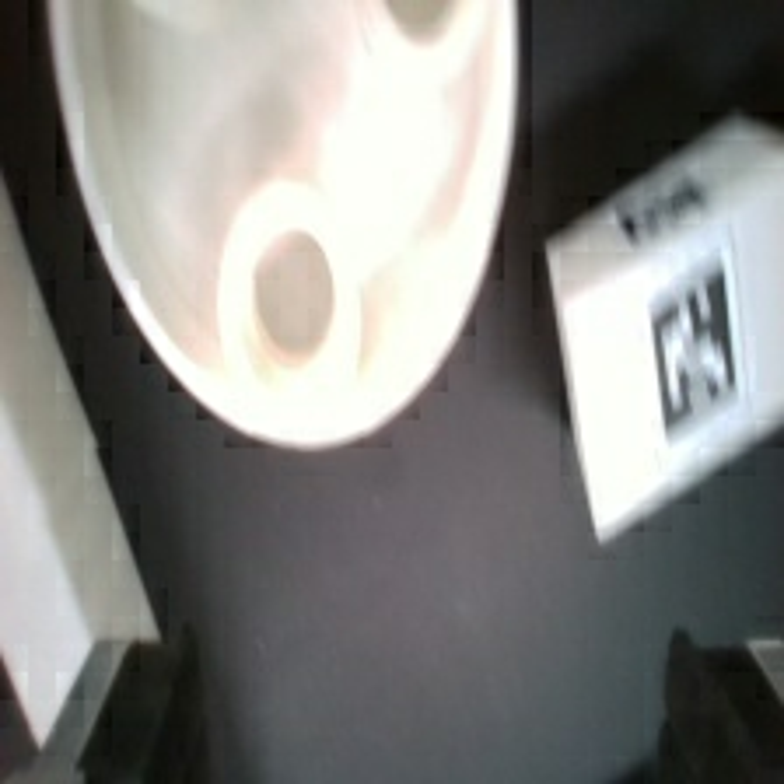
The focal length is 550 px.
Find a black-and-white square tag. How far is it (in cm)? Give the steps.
Pixel: (691, 327)
Endpoints: (655, 355), (732, 346)
Size in pixels = sqrt((732 - 655)^2 + (355 - 346)^2) = 78 px
Real size: about 2.0 cm
Distance = focal length * real size / size in pixels = 550 * 2.0 / 78 = 14.1 cm
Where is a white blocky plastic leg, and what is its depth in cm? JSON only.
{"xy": [68, 579], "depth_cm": 13.6}
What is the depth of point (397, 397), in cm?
14.0
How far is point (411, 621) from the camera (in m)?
0.183
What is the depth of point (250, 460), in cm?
16.8
